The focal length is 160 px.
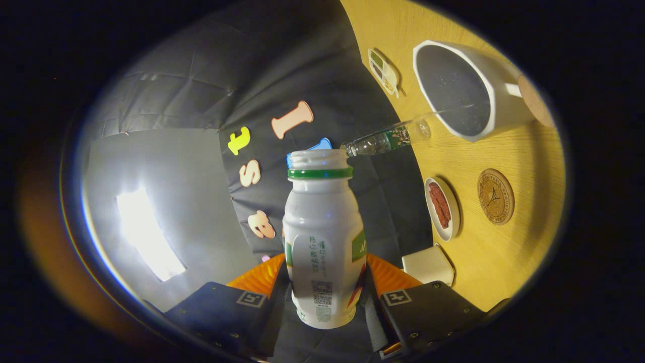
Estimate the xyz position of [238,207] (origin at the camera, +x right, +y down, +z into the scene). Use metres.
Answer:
(-0.704, 0.181, 1.170)

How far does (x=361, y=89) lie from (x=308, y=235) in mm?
850

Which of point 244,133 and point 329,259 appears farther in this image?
point 244,133

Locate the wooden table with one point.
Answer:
(509, 251)

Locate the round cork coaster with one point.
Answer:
[496, 196]

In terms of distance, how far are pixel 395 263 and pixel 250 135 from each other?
1257 millimetres

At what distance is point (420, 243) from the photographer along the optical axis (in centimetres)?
68.5

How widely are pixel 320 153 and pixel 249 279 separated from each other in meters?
0.099

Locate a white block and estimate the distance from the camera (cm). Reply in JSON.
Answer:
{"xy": [429, 264], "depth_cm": 34.8}

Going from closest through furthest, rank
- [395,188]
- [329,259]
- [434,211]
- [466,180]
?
[329,259]
[466,180]
[434,211]
[395,188]

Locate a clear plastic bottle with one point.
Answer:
(388, 141)

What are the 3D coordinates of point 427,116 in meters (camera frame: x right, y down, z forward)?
(0.217, -0.178, 0.278)

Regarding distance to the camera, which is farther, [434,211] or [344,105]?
[344,105]

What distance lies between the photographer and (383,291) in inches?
2.87

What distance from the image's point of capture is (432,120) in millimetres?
268

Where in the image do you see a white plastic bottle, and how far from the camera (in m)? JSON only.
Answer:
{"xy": [322, 237], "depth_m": 0.082}

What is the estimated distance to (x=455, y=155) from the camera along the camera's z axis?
0.223 m

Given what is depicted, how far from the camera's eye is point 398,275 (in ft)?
0.288

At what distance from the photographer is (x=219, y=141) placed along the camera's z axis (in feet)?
3.686

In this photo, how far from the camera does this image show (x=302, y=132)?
84.6 cm

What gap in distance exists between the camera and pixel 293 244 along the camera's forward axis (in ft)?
0.285

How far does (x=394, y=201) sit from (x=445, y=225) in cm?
39.9

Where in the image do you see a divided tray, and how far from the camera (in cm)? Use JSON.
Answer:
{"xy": [384, 72], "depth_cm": 35.0}
